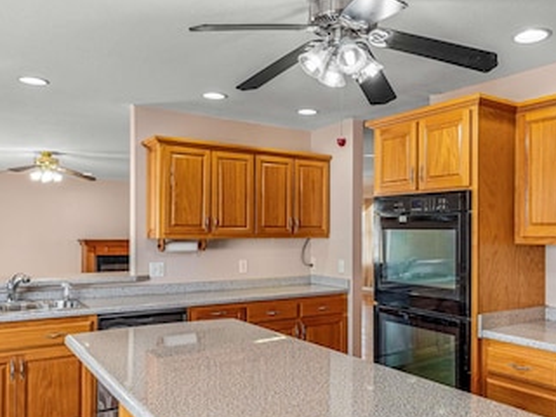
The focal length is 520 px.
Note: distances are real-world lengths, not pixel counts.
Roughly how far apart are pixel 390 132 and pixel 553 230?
1161 millimetres

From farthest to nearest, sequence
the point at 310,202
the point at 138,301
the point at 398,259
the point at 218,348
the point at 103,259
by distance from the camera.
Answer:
the point at 103,259 > the point at 310,202 > the point at 138,301 > the point at 398,259 > the point at 218,348

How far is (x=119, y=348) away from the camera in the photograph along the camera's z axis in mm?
2168

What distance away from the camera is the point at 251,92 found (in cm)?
373

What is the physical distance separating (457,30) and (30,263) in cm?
860

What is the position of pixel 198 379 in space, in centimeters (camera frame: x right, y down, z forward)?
(-25, 56, 171)

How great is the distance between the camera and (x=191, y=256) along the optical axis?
14.6ft

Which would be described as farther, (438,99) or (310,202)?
(310,202)

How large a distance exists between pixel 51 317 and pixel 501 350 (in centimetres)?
270

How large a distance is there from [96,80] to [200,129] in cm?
107

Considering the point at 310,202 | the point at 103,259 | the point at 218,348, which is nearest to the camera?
the point at 218,348

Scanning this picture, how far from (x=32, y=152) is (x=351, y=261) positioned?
4441 mm

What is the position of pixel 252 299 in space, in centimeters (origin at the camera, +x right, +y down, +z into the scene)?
(-18, 70, 397)

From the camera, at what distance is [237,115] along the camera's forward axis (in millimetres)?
4452

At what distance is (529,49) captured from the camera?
2.69 m

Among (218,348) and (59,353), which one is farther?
(59,353)

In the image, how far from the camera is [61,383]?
11.3ft

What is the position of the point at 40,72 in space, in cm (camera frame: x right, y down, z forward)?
(-145, -84, 341)

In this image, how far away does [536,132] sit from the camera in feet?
8.78

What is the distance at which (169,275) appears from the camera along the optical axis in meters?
4.34

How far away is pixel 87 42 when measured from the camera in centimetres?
287

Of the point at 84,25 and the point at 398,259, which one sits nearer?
the point at 84,25

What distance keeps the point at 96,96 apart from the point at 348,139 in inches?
80.1
